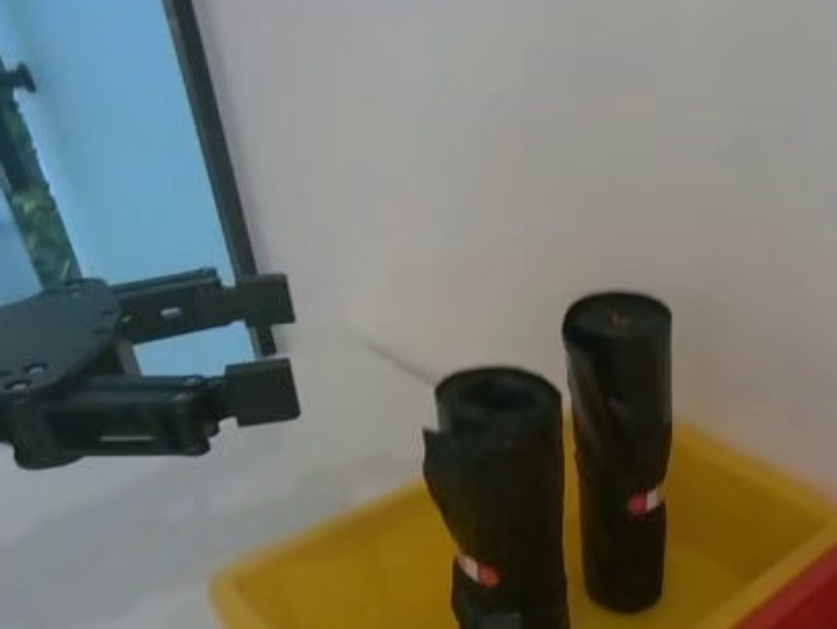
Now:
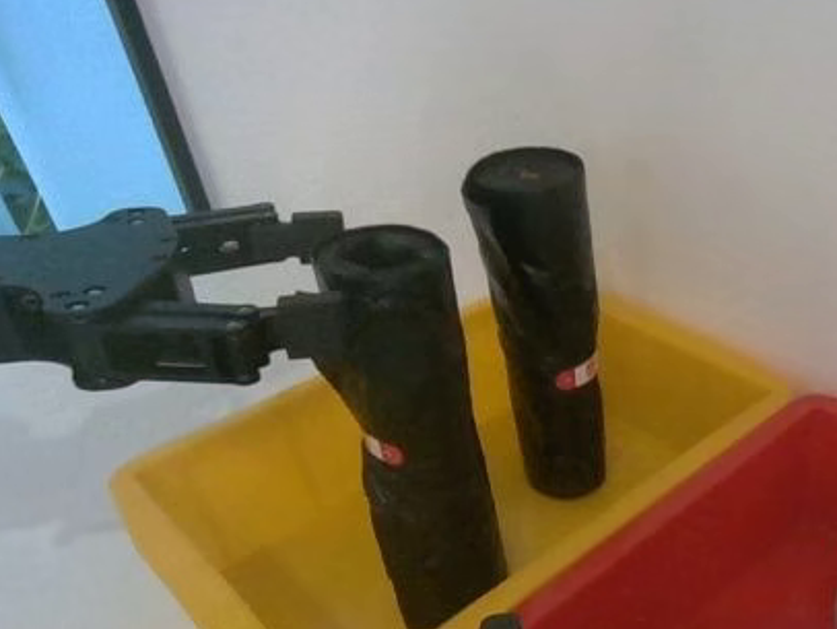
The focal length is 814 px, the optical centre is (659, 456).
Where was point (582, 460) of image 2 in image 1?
[643, 579]
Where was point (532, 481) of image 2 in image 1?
[592, 595]
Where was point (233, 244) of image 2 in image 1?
moved
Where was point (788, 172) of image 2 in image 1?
out of view
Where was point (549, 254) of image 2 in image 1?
[637, 393]
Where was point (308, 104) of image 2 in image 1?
[386, 223]
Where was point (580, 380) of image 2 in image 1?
[650, 505]
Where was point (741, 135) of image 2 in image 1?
[812, 290]
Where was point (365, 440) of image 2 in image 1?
[459, 559]
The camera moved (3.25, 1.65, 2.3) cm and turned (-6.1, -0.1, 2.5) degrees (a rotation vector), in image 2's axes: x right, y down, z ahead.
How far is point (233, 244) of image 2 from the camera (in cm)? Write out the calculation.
Same point in image 1: it moved, so can't triangulate
Depth ≈ 27.6 cm
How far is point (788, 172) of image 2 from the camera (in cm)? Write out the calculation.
Same point in image 1: out of view, so can't triangulate
Depth ≈ 33.4 cm
